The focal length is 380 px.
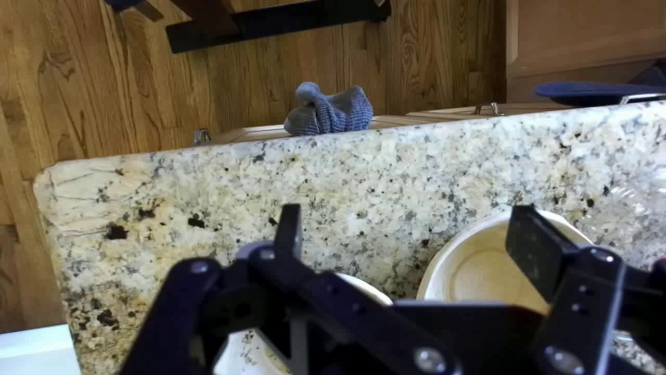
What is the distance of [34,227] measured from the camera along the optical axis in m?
1.35

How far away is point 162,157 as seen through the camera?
0.38 metres

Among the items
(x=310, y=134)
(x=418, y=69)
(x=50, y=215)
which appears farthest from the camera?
(x=418, y=69)

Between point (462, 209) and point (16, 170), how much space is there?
1.51 m

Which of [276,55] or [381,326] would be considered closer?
[381,326]

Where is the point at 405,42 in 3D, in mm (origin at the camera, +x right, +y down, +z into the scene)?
(251, -520, 1360)

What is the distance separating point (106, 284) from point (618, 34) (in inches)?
41.61

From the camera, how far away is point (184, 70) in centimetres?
129.2

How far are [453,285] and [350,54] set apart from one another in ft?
3.56

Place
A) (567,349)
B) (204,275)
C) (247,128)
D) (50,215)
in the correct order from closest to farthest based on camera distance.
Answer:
1. (567,349)
2. (204,275)
3. (50,215)
4. (247,128)

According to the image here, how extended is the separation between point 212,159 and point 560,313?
1.154 feet

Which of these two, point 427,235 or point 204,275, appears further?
point 427,235

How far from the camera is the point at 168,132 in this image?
133.3cm

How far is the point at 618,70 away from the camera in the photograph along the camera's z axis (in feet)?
2.75

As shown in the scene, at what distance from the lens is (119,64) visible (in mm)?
1266

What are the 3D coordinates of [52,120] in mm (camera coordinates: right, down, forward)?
(-948, -227, 1282)

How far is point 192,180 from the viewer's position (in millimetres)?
386

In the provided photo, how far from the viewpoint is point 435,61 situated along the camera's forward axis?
1.39 metres

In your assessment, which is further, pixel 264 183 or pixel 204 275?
pixel 264 183

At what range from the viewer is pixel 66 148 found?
4.281 feet

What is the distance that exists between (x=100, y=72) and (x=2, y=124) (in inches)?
14.57

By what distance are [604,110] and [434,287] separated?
0.890ft

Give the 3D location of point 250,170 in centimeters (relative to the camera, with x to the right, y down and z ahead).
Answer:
(-8.7, -1.8, 39.0)
